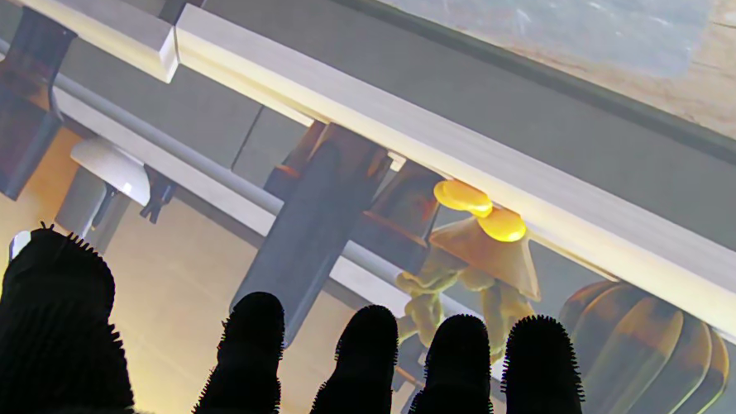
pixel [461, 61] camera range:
0.49 m
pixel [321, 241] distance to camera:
0.49 m
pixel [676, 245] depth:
0.43 m
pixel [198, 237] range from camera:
0.52 m
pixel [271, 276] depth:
0.49 m
